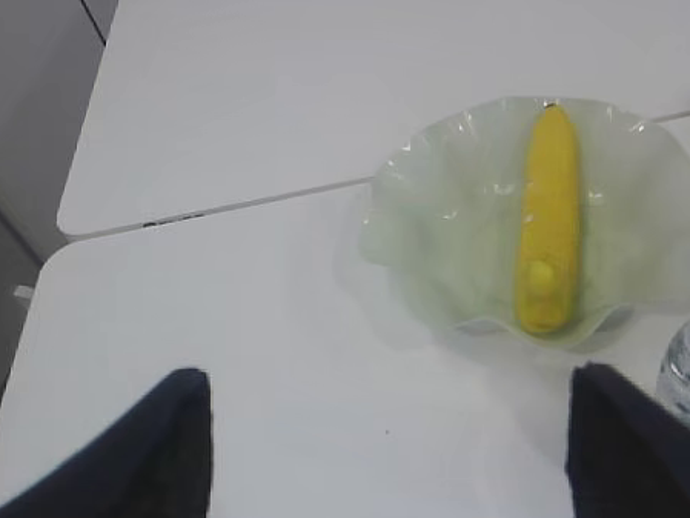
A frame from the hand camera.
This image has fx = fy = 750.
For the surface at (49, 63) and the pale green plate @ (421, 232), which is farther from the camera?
The surface at (49, 63)
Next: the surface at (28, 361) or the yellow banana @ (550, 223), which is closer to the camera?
The yellow banana @ (550, 223)
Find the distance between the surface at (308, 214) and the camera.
Approximately 0.587 m
